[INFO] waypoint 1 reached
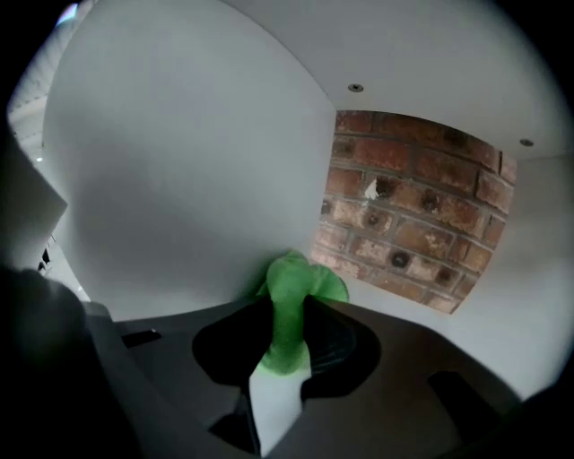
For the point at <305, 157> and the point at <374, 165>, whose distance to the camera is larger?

The point at <374, 165>.

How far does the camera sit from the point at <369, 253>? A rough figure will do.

24 cm.

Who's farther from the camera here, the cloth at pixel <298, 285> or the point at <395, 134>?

The point at <395, 134>.

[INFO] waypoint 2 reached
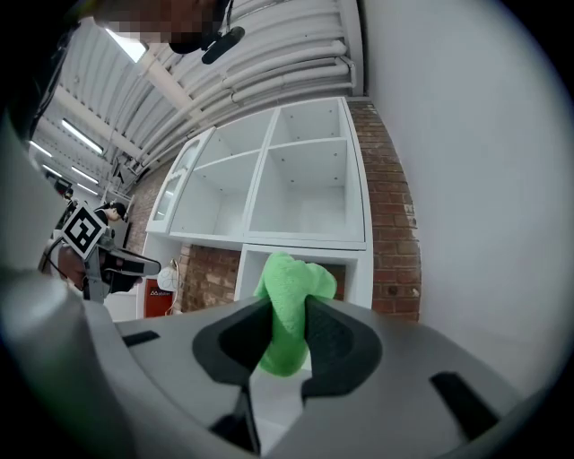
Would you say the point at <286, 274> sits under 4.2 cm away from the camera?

Nope.

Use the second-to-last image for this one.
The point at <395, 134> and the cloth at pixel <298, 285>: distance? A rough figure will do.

27 cm.

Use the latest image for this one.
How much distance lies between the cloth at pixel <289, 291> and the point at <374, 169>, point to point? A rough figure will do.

77 cm.

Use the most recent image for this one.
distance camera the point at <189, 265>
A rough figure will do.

79 cm.

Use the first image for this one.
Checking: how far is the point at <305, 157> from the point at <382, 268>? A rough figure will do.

25 cm.

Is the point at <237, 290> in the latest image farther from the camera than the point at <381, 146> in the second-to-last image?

Yep.

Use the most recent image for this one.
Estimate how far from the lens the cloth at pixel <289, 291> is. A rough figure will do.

10 cm.

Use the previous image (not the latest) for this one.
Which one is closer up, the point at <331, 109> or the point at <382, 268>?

The point at <331, 109>.

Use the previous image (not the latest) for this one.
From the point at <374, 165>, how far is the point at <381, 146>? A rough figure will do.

4 cm.

